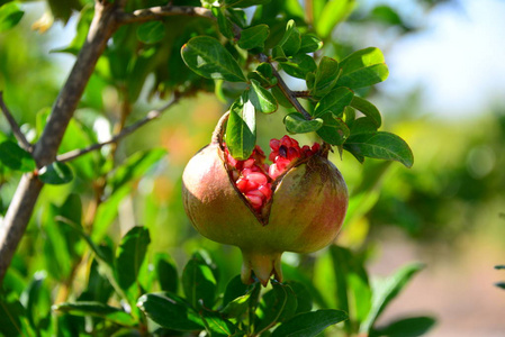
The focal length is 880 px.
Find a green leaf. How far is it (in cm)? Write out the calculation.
Position in the image: (97, 311)
Edges: (53, 306), (135, 320)
Span in the image = sqrt((135 - 53)^2 + (320 - 306)^2) = 83 px
Physical span: about 4.9 cm
Distance from the camera = focal length * physical span / span in the image = 880 * 4.9 / 83 = 52.0 cm
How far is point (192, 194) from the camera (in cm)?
43.1
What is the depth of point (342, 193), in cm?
43.8
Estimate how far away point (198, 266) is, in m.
0.51
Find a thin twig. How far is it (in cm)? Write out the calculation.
Position in the image: (117, 136)
Edges: (61, 162), (178, 100)
Span in the image = sqrt((178 - 61)^2 + (162 - 100)^2) = 132 px
Physical span: about 8.1 cm
Distance from the camera = focal length * physical span / span in the image = 880 * 8.1 / 132 = 54.0 cm
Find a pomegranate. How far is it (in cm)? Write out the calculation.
Position in the image: (265, 201)
Edges: (182, 188), (344, 212)
Span in the image = sqrt((344 - 182)^2 + (212 - 188)^2) = 164 px
Physical span: about 7.9 cm
Distance from the camera = focal length * physical span / span in the image = 880 * 7.9 / 164 = 42.4 cm
